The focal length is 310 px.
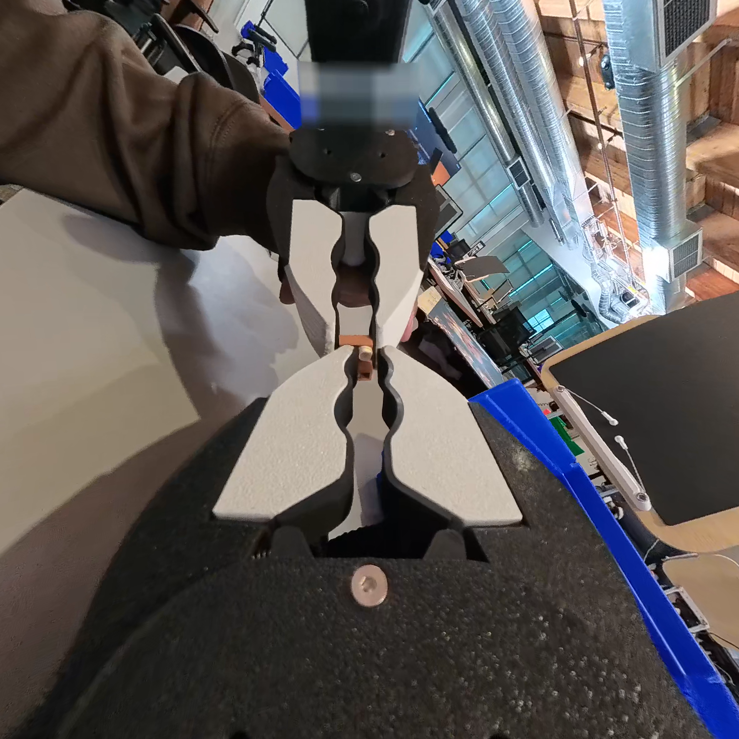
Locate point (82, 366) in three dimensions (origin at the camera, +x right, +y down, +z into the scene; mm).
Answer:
(-153, -1, 165)

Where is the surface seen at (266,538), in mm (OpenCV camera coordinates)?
(-20, 33, 61)

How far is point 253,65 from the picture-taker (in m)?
1.50

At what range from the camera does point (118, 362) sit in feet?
0.59

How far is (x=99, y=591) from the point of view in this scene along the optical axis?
0.05 metres

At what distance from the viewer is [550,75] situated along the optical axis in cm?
398.4

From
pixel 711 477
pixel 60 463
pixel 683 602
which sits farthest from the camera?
pixel 683 602

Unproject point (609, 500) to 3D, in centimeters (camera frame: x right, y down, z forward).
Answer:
(132.9, 72.5, 172.0)

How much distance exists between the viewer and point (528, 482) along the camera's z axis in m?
0.07

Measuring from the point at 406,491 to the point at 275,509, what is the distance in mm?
28

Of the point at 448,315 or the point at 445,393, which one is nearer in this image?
the point at 445,393

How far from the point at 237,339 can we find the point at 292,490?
22.1 centimetres

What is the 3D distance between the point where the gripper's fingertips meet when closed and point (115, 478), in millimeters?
135

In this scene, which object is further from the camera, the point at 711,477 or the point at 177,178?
the point at 711,477

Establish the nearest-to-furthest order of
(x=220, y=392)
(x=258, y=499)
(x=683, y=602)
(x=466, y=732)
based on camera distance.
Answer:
(x=466, y=732)
(x=258, y=499)
(x=220, y=392)
(x=683, y=602)

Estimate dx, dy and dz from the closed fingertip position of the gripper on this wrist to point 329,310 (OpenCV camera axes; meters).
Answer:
(-0.019, -0.020, 0.003)

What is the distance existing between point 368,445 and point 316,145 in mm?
246

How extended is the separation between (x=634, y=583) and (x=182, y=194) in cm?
56.8

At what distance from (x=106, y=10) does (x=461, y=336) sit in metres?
2.21

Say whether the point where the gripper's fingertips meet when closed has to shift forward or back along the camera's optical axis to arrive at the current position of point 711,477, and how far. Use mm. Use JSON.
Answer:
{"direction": "forward", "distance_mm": 280}

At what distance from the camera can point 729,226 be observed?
365.3cm

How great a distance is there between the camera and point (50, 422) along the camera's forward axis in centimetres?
14.2

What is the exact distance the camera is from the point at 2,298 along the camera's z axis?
0.16 meters

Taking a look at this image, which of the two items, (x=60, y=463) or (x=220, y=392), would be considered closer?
(x=60, y=463)

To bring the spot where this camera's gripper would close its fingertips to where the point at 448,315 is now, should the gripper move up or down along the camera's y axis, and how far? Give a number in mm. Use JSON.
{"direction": "up", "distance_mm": 100}

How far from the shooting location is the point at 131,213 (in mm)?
235

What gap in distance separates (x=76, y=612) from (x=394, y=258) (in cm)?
19.8
